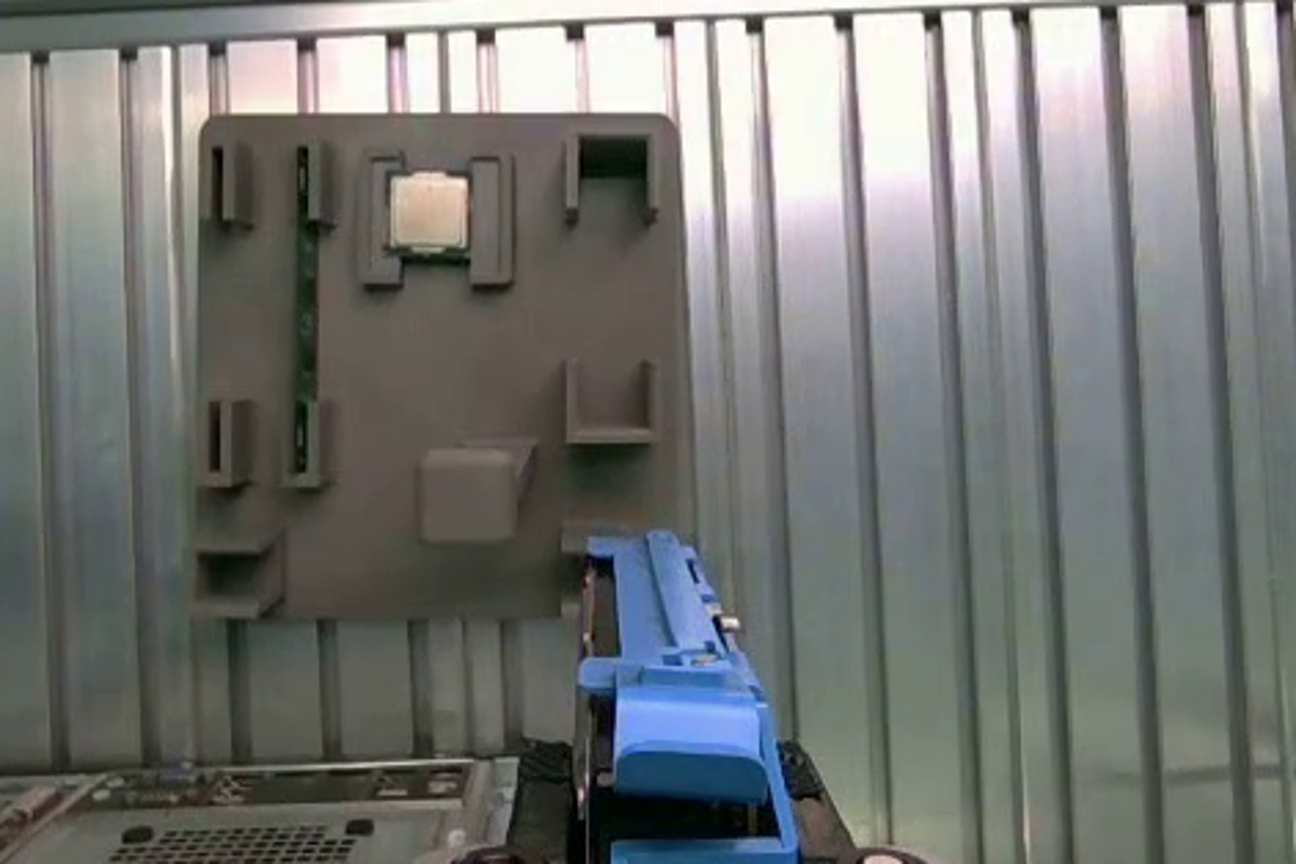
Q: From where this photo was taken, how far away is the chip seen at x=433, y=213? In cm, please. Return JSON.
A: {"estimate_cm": 45.6}
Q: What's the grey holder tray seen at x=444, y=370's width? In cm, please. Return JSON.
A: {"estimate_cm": 21.0}
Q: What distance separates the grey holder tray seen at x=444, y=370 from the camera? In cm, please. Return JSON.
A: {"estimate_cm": 46.5}
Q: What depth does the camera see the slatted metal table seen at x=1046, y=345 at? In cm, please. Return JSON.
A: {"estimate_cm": 47.7}
